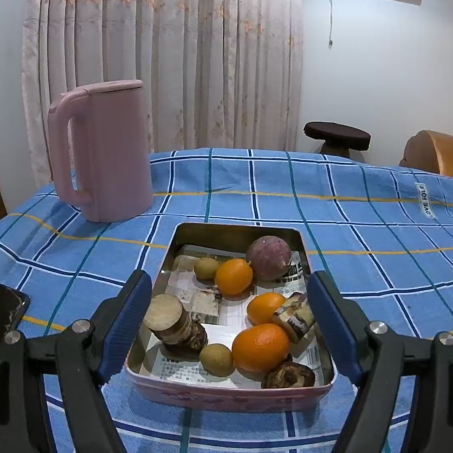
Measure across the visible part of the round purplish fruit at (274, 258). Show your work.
Real size ~ 4.9 cm
Edges: (250, 266), (293, 252)
Size in pixels = sqrt((293 - 250)**2 + (266 - 252)**2) = 45 px
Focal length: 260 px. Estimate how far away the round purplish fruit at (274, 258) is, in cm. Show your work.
Depth = focal length * real size / size in pixels = 260 * 4.9 / 45 = 28.3 cm
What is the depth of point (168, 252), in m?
0.270
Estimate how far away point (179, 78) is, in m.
1.199
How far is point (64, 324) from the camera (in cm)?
20.6
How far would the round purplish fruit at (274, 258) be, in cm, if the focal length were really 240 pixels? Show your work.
Depth = focal length * real size / size in pixels = 240 * 4.9 / 45 = 26.1 cm
